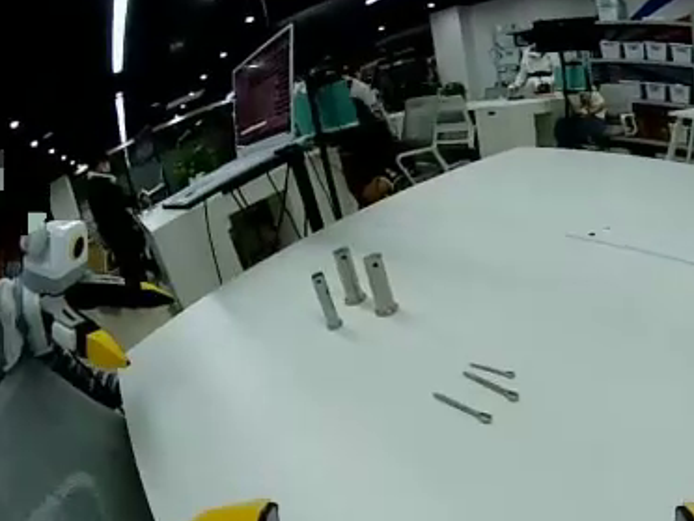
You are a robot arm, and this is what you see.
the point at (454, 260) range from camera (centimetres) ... 50
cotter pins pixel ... (491, 385)
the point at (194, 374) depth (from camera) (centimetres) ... 44
